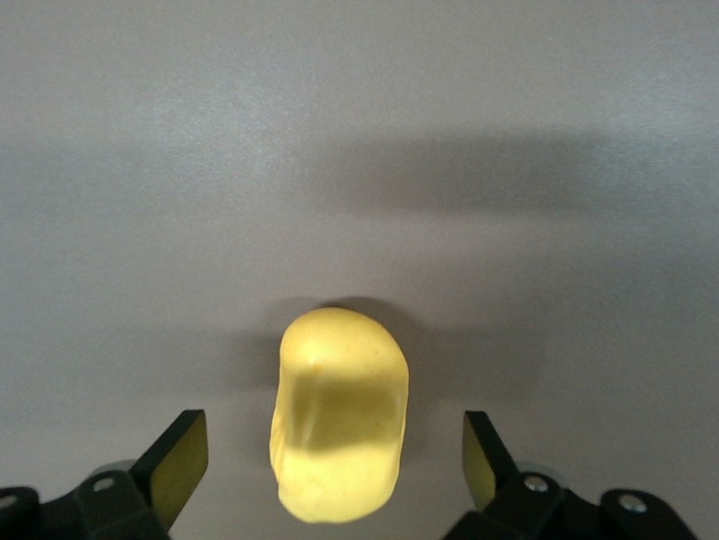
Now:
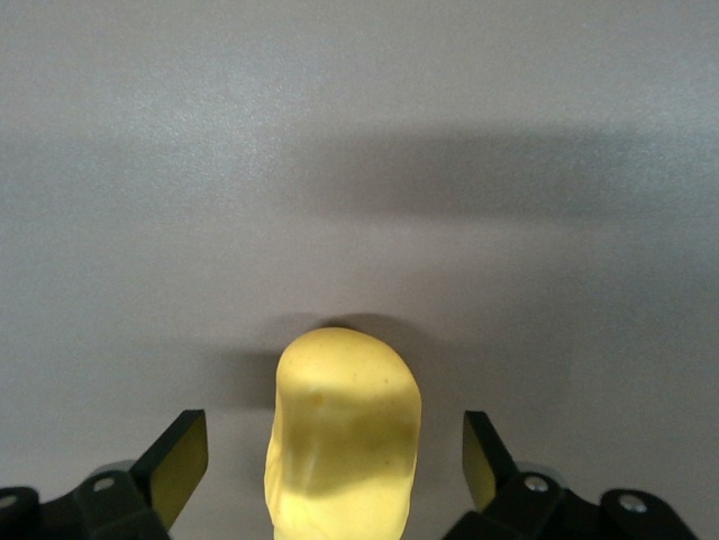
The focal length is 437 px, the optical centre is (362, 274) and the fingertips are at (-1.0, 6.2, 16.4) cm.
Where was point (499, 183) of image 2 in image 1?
[477, 179]
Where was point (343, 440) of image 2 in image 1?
[339, 404]
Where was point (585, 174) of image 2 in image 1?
[554, 170]
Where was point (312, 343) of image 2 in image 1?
[312, 321]
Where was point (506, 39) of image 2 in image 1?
[481, 51]
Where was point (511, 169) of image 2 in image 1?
[488, 166]
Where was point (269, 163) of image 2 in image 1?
[272, 162]
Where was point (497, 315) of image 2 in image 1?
[478, 298]
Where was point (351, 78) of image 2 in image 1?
[344, 86]
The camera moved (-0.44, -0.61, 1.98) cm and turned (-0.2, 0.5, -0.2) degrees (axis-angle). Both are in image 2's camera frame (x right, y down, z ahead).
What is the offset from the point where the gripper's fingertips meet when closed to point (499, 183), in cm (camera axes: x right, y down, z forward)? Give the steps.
Same point in image 1: (477, 179)
Lens distortion: small
With the camera's turn undone = (477, 179) rotated by (0.2, -0.5, 0.2) degrees = (473, 178)
Disparity in x = 473 - 499 = -26 px
Pixels from centre = 473 - 362 = 111 px
Depth = (focal length * move right - pixels from centre * move ahead) / disparity = (437 * (-0.44) - 111 * 1.98) / (-26) = (-192.28 - 219.78) / (-26) = -412.06 / (-26) = 15.8 cm
Right of the camera = (x - centre x) * depth / focal length = (499 - 362) * 15.8 / 437 = 5.0 cm
Down from the camera = (y - centre y) * depth / focal length = (183 - 274) * 15.8 / 437 = -3.3 cm
Offset = (right, down, depth) - fingertips = (5.0, -3.3, 15.8) - (-1.0, 6.2, 16.4) = (6.0, -9.5, -0.6) cm
Between the fingers? no
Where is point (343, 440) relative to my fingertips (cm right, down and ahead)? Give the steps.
Same point in image 1: (339, 404)
Lens distortion: small
With the camera's turn undone = (339, 404) rotated by (0.2, -0.5, 0.2) degrees = (335, 402)
Disparity in y = 402 - 440 = -38 px
Pixels from centre = 402 - 274 = 128 px
Depth = (focal length * move down - pixels from centre * move ahead) / disparity = (437 * (-0.61) - 128 * 1.98) / (-38) = (-266.57 - 253.44) / (-38) = -520.01 / (-38) = 13.7 cm
Right of the camera = (x - centre x) * depth / focal length = (343 - 362) * 13.7 / 437 = -0.6 cm
Down from the camera = (y - centre y) * depth / focal length = (440 - 274) * 13.7 / 437 = 5.2 cm
Offset = (right, down, depth) - fingertips = (-0.6, 5.2, 13.7) - (-1.0, 6.2, 16.4) = (0.4, -1.0, -2.7) cm
Between the fingers? maybe
